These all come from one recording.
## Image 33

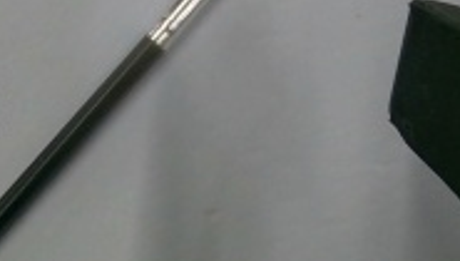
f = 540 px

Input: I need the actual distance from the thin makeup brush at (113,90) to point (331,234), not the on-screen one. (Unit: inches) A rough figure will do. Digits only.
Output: 3
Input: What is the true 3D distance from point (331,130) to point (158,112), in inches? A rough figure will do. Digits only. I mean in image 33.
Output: 2
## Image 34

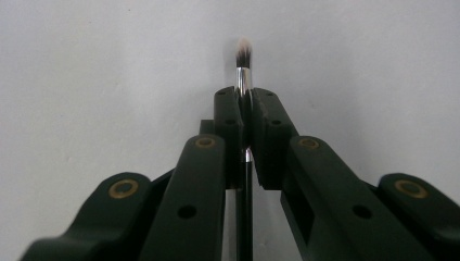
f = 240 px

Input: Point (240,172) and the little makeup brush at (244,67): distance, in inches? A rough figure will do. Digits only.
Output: 2
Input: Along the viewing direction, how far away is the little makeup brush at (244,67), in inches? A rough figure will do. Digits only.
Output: 4
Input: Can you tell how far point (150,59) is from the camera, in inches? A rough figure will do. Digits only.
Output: 4
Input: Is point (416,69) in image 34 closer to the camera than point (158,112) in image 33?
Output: yes
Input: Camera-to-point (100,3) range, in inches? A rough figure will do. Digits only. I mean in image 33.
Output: 6
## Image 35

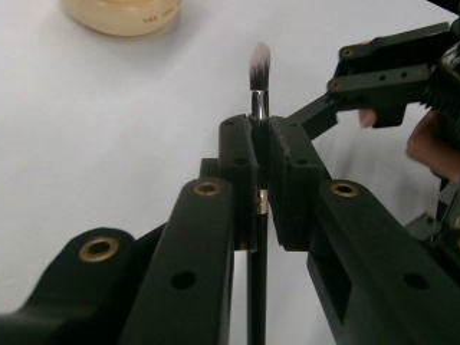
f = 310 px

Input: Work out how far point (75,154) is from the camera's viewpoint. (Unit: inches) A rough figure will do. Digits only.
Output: 8
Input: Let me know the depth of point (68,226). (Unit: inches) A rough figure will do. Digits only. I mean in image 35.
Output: 7
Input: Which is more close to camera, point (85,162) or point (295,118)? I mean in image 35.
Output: point (295,118)
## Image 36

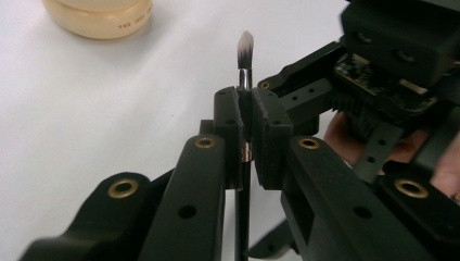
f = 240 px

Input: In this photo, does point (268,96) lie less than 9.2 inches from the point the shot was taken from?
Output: yes
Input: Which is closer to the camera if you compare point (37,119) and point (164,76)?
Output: point (37,119)
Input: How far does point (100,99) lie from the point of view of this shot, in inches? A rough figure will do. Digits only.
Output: 8
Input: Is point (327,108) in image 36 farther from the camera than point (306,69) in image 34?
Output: yes
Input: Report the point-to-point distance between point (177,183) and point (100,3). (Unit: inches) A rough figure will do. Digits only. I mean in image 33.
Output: 2
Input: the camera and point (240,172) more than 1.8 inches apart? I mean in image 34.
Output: yes
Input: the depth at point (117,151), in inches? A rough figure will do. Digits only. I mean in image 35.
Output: 8
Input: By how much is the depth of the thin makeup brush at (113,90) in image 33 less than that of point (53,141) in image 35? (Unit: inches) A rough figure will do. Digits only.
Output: 2
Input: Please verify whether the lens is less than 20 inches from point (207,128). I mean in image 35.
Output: yes
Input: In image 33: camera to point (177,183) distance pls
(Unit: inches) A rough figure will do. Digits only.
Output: 6
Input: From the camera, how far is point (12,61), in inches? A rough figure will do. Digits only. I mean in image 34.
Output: 4
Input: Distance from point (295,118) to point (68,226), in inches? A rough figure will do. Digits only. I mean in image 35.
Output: 6
